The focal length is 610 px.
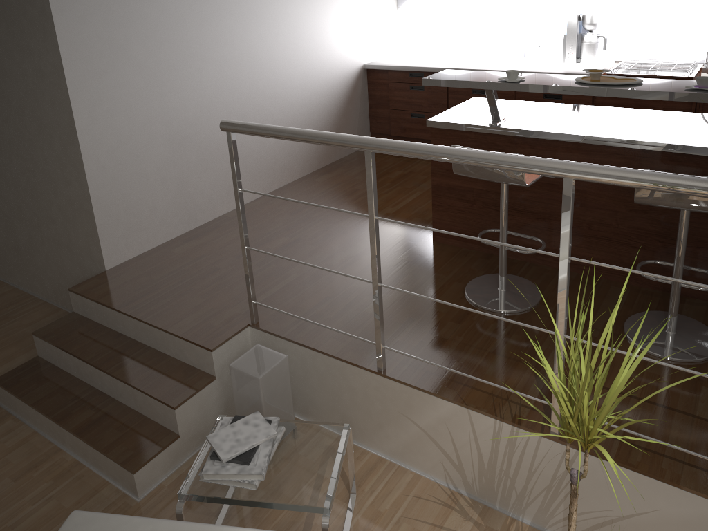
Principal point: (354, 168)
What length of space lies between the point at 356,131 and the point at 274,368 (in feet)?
11.1

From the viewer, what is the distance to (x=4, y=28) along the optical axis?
3556 mm

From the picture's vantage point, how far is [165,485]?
8.78 ft

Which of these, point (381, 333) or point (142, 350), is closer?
point (381, 333)

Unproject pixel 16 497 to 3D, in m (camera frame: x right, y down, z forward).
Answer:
(-1.49, 1.45, 2.66)

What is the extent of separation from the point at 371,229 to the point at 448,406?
0.78m

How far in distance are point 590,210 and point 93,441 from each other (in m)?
2.67

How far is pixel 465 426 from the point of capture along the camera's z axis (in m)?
2.43

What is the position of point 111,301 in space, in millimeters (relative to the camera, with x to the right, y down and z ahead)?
(-1342, 734, 3354)

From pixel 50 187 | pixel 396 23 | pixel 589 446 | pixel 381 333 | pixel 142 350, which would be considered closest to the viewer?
pixel 589 446

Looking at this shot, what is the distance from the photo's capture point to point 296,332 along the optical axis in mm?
2948

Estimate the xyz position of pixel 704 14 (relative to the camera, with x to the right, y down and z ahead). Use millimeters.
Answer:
(2676, -1175, 4627)

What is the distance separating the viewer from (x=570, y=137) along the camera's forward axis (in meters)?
3.12

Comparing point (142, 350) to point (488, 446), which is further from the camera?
point (142, 350)

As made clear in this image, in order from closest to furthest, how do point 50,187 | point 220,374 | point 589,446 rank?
1. point 589,446
2. point 220,374
3. point 50,187

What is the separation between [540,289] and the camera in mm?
3198

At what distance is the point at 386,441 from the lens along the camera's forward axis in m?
2.72

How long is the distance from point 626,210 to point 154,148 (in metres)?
2.81

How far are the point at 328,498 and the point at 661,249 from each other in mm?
2034

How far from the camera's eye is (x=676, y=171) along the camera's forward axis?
290 cm

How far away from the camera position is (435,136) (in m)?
3.60

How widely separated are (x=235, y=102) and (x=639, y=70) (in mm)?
3242
